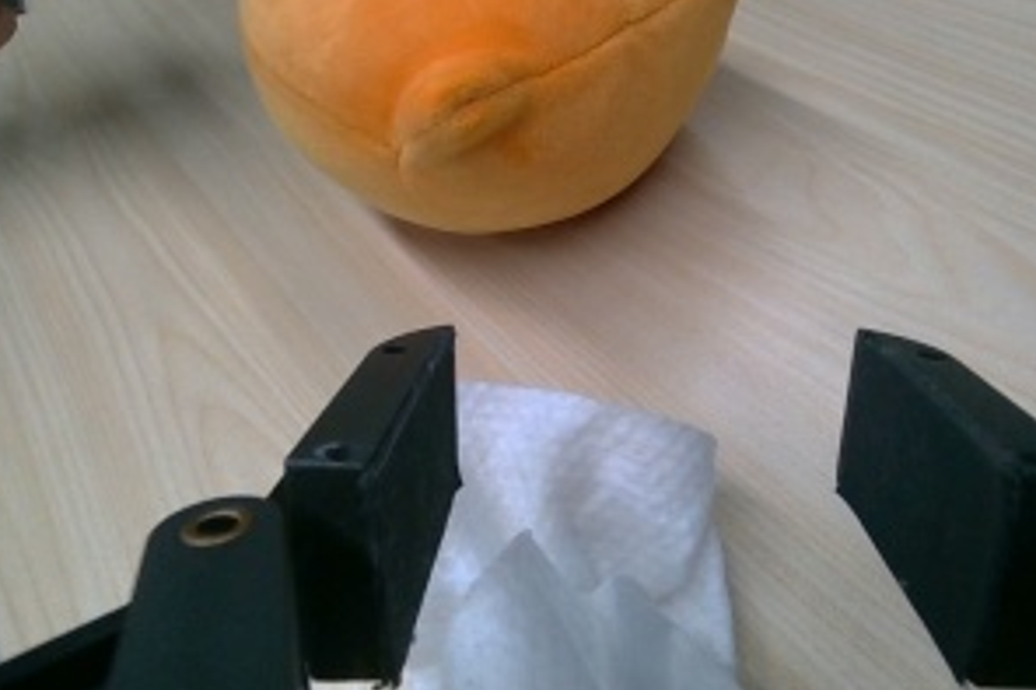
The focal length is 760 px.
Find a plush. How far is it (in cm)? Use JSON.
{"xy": [481, 40], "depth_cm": 16.6}
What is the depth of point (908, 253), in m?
0.203
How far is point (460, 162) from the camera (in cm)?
17.9
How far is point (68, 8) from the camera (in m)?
0.420
